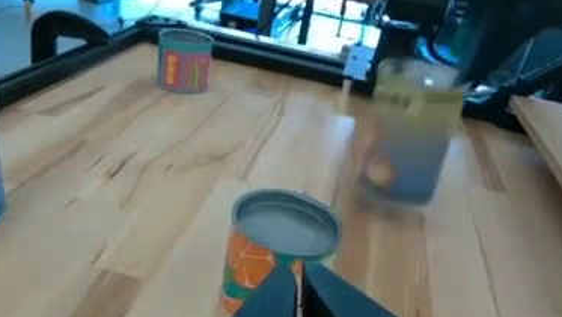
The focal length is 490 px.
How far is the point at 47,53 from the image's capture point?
62.9cm

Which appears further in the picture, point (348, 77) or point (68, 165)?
point (348, 77)

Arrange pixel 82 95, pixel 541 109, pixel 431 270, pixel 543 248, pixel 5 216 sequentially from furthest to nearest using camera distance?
pixel 541 109
pixel 82 95
pixel 543 248
pixel 431 270
pixel 5 216

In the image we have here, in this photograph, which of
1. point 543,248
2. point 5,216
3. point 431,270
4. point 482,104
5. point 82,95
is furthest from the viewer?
point 482,104

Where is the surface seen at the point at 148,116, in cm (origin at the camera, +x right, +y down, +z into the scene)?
(-13.9, -4.2, 50.5)

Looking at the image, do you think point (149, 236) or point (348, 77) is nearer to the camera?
point (149, 236)

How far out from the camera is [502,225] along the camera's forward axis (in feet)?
1.451

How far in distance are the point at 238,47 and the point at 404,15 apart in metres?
0.236

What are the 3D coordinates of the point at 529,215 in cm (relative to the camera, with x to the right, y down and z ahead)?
(23.3, 5.4, 47.0)

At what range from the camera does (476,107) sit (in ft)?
2.264

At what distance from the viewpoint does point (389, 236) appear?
15.43 inches

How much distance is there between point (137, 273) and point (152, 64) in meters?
0.418

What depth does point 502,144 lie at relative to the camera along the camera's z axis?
625 millimetres

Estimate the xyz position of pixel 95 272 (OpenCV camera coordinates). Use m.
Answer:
(-0.115, 0.070, 0.290)

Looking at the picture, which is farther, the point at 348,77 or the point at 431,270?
the point at 348,77

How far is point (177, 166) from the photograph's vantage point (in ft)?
1.391

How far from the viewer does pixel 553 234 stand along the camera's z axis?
44.3cm

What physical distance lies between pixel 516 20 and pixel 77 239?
1.090ft

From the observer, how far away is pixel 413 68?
0.384 m

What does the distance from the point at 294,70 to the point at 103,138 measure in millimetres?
341

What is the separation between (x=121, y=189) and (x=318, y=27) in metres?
3.088

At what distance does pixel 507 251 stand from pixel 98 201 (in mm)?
327

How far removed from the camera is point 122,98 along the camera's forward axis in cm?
53.4
